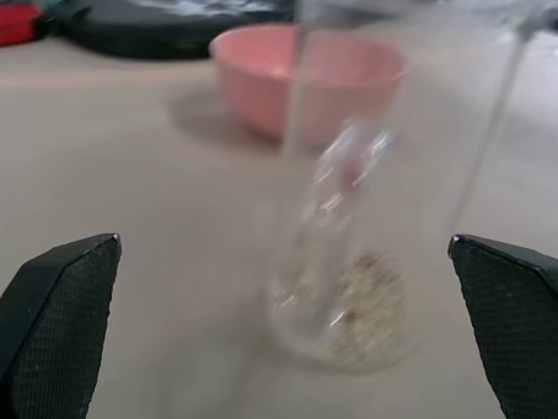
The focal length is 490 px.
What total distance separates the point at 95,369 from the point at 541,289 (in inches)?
2.96

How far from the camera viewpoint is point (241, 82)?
11.03 inches

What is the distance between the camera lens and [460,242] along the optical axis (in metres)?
0.104

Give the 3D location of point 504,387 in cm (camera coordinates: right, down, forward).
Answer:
(3.9, 3.1, 8.7)

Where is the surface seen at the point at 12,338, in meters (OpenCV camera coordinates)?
(-0.034, 0.017, 0.059)

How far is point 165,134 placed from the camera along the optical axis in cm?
32.4

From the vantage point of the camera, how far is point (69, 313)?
0.072 meters

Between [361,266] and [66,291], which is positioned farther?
[361,266]

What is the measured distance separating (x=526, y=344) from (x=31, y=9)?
552 millimetres

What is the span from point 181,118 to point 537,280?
11.84 inches

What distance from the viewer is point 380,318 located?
7.91 inches

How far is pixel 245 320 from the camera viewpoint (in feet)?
0.629

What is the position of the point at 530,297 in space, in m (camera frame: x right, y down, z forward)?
(0.040, 0.014, 0.080)

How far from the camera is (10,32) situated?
1.481 feet

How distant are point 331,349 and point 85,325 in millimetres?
122

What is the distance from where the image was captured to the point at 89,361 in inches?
3.17

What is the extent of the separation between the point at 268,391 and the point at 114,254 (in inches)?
3.52

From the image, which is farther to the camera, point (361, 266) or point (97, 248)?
point (361, 266)

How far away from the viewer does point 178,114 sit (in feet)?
1.158

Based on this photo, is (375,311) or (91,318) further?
(375,311)

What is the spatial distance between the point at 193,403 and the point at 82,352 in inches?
3.49
